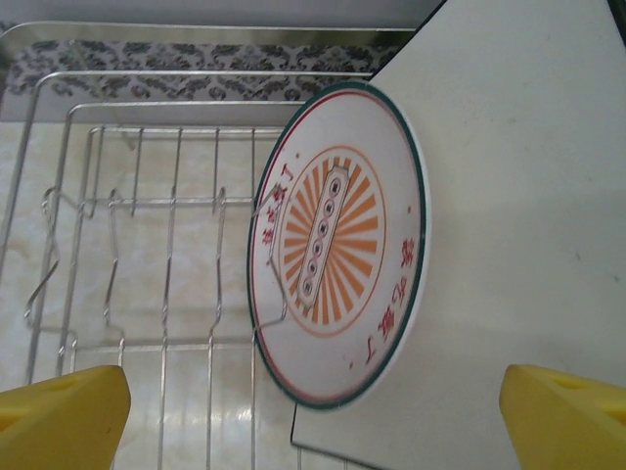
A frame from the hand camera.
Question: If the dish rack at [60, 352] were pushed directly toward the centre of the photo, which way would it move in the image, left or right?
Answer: right

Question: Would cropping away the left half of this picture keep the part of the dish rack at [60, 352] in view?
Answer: no

